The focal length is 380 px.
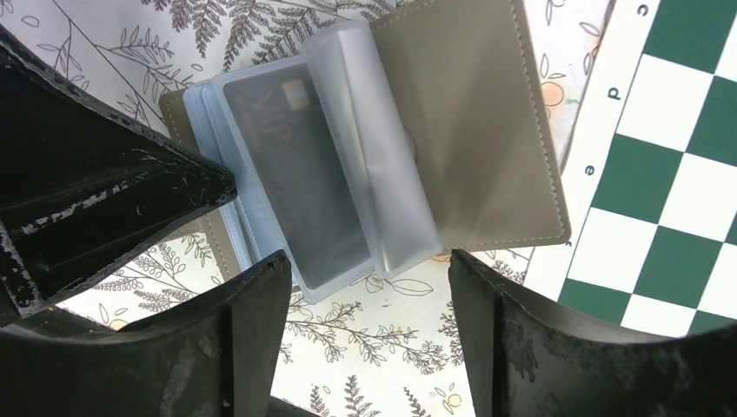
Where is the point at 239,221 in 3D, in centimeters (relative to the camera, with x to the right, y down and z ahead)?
(-5.8, 0.4, 16.4)

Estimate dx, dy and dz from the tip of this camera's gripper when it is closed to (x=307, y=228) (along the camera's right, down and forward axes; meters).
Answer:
(-0.025, -0.012, 0.001)

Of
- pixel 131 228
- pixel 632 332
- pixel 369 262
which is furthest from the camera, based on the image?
pixel 369 262

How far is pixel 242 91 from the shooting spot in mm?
144

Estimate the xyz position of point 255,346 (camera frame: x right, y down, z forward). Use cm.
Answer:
(-3.3, 3.8, 10.5)

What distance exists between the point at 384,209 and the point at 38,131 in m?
0.10

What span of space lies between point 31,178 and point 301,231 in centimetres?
8.2

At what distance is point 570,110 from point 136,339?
18.8cm

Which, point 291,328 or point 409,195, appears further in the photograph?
point 291,328

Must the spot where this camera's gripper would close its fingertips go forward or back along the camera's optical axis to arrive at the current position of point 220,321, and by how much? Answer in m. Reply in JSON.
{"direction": "back", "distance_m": 0.067}

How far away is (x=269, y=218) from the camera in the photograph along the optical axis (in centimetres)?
15.0

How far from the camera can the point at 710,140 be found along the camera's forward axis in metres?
0.18

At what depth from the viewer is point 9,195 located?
0.314ft

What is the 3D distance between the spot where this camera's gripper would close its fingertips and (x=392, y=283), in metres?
0.04

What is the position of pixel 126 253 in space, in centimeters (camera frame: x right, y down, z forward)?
(-8.0, 1.3, 12.2)

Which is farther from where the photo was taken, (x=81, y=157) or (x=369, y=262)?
(x=369, y=262)

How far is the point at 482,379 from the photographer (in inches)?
4.13

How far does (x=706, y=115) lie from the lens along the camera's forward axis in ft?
0.58

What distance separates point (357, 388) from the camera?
0.639ft

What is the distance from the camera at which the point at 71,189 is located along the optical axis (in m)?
0.11

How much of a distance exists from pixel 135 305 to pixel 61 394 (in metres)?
0.16

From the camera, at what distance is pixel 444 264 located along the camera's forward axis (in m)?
0.19

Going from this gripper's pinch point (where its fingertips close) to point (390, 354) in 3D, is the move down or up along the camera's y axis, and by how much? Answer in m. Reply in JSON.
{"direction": "down", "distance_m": 0.054}

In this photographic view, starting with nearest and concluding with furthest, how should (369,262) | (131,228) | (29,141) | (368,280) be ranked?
(29,141)
(131,228)
(369,262)
(368,280)

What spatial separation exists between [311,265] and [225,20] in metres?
0.11

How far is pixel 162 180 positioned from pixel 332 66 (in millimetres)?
72
